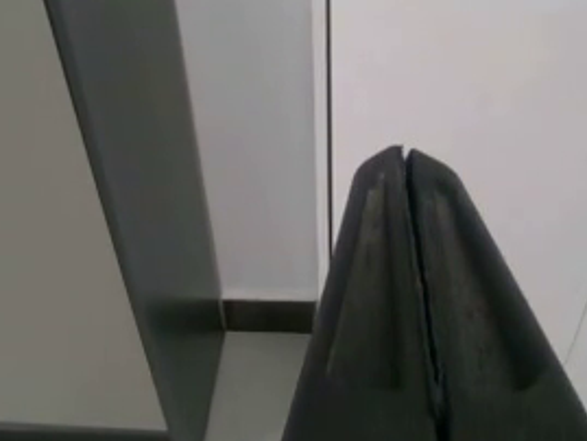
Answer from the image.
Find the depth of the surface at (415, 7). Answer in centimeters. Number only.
38.2
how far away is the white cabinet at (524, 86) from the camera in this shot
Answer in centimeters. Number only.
40.8
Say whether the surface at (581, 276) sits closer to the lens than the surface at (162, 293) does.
yes
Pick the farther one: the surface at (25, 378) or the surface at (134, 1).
surface at (25, 378)
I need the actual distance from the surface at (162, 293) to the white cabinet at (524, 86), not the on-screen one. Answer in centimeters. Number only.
37.3
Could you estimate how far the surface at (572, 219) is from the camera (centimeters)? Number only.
47.3
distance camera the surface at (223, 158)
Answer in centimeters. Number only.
74.3
